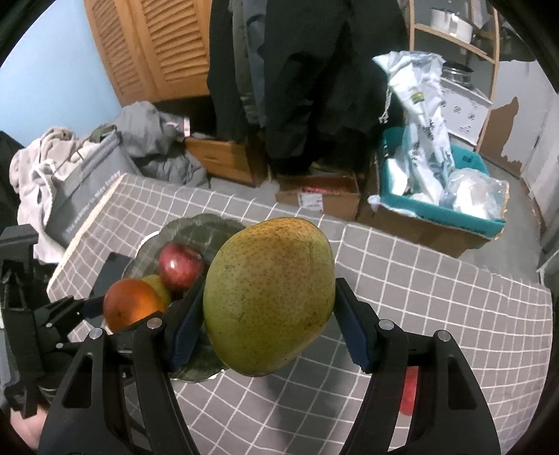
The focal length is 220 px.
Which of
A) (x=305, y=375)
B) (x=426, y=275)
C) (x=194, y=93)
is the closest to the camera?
(x=305, y=375)

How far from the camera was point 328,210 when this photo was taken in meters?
0.68

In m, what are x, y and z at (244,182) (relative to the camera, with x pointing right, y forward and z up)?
(-0.113, 0.909, 0.188)

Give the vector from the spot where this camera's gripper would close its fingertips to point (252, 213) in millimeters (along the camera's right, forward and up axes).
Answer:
(-31, 223, 57)

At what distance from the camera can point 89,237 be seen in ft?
1.26

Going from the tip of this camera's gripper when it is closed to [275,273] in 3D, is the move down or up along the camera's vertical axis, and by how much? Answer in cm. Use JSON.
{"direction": "up", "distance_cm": 1.9}

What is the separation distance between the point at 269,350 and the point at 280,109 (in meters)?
0.46

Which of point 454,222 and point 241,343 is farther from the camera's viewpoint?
point 454,222

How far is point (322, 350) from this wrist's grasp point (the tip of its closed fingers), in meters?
0.15

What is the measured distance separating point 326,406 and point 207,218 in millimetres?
325

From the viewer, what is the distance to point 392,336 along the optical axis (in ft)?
0.21

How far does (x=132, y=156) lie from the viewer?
0.67 m

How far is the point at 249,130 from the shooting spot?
567 millimetres

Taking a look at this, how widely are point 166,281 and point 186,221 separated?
0.361 ft

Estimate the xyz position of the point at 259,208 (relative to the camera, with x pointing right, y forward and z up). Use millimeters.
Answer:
(-17, 356, 30)

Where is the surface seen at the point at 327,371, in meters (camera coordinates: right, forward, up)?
(0.066, 0.203, -0.168)

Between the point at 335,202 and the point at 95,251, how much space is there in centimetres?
67.8

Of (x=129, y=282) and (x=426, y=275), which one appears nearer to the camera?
(x=129, y=282)

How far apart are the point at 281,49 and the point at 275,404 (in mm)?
560

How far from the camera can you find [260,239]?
0.09 metres

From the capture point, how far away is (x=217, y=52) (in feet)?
1.33

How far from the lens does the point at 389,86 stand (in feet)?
0.96

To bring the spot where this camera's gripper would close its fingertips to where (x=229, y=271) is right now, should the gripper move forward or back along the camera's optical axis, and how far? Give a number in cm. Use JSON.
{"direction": "back", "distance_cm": 4.7}

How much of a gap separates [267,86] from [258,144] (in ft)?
1.27

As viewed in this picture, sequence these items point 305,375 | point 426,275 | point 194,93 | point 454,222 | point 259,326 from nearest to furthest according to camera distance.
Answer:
1. point 259,326
2. point 305,375
3. point 426,275
4. point 454,222
5. point 194,93

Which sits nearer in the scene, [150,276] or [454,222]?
[150,276]

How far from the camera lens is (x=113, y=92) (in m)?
0.75
